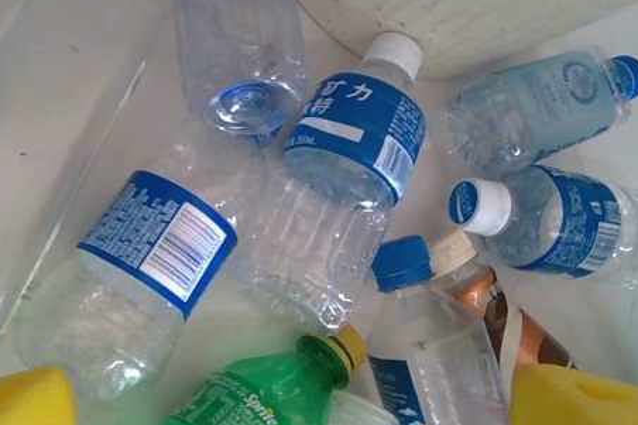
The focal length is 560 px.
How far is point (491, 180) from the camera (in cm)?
32.0
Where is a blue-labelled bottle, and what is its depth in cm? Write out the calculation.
Position in the image: (546, 220)
Opposite edges: (565, 275), (582, 175)
Size in the image = √((582 - 565)² + (275 - 175)²) = 101 px
Actual size ≈ 5.8 cm
Distance = focal length · actual size / size in the image = 560 · 5.8 / 101 = 32.2 cm
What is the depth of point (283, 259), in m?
0.24
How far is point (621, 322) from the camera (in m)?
0.39
